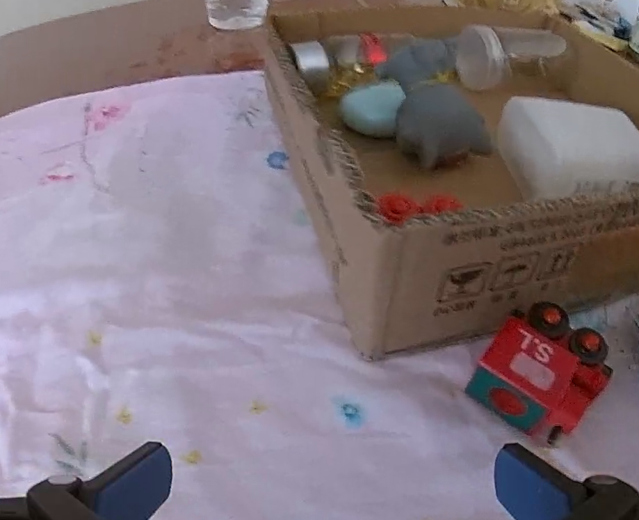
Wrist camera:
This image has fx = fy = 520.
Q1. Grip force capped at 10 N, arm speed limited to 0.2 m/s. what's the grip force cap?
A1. 10 N

Q2. How much more distant from the viewpoint is the tabletop near (62, 276) than the cardboard box near (548, 269) in cm? Just the number.
A2. 3.6

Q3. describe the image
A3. A gripper hovers over a floral cloth with a red toy vehicle lying beside an open cardboard box of assorted items.

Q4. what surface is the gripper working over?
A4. a light cloth with a floral print

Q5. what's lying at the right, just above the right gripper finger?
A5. a red toy vehicle with black wheels

Q6. The tabletop near (62, 276) and the cardboard box near (548, 269): distance in cm? Just the number.
A6. 23.0

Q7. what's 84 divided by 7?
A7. 12

Q8. Estimate the distance from the camera to the spot at (158, 282). Measure in cm. Just the number.
A8. 23.9

Q9. Which one is farther, camera-wise: the spot at (314, 441) or the spot at (122, 140)?
A9. spot at (122, 140)

